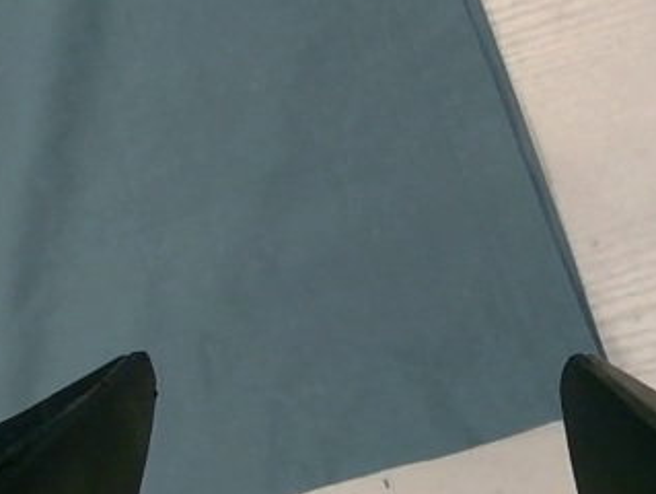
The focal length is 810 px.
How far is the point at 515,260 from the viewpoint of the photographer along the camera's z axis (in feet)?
0.966

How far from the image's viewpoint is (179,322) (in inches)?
12.72

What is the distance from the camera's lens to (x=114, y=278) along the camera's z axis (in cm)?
32.6

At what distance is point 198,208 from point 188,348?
0.184 ft

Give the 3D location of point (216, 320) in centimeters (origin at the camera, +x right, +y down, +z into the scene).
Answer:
(-4.3, 2.9, 32.0)

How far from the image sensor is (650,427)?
0.338 feet

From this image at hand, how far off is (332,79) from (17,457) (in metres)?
0.223

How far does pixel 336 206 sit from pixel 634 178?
0.108m

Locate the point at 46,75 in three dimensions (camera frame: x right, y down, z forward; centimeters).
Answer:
(-10.9, -6.6, 31.9)

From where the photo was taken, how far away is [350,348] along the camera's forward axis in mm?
311

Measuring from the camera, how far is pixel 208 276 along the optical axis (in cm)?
31.8

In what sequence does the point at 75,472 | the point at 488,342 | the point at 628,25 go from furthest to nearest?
the point at 488,342 → the point at 628,25 → the point at 75,472

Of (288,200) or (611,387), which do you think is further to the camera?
(288,200)

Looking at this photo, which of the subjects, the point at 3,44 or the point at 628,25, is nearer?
the point at 628,25

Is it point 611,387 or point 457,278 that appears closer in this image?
point 611,387

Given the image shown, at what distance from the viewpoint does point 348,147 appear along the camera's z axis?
0.987 feet

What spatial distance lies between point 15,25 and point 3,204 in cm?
7.0

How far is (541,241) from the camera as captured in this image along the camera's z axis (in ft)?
0.957

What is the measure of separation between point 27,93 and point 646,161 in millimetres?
234

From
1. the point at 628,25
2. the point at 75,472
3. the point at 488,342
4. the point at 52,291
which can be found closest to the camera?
the point at 75,472

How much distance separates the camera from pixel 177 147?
31.3 centimetres

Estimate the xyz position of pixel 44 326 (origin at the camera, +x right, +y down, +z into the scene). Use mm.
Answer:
(-116, 33, 334)

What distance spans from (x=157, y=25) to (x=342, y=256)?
0.362ft
